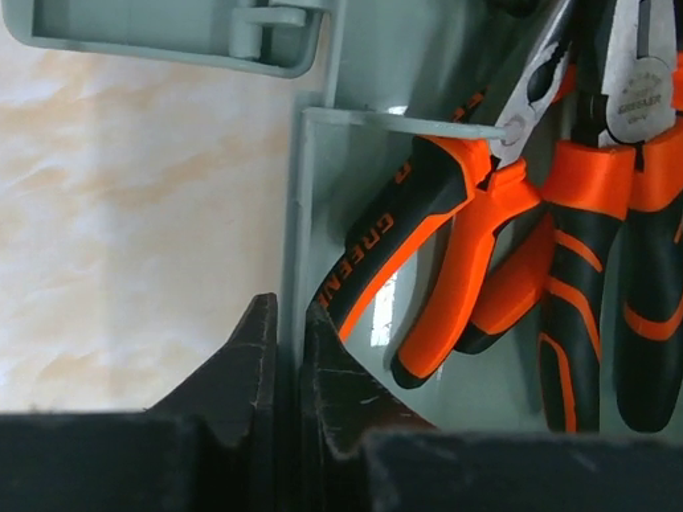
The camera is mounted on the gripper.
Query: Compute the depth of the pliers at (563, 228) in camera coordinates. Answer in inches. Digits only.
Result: 8
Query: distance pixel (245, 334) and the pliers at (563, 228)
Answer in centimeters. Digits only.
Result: 12
